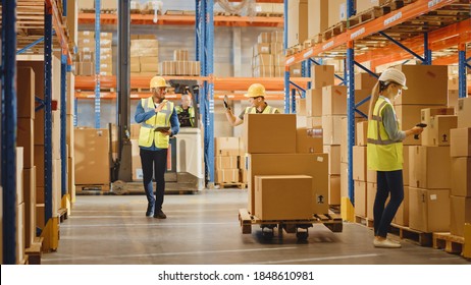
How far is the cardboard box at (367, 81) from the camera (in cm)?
1049.2
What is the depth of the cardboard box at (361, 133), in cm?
910.9
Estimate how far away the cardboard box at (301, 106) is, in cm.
1337.5
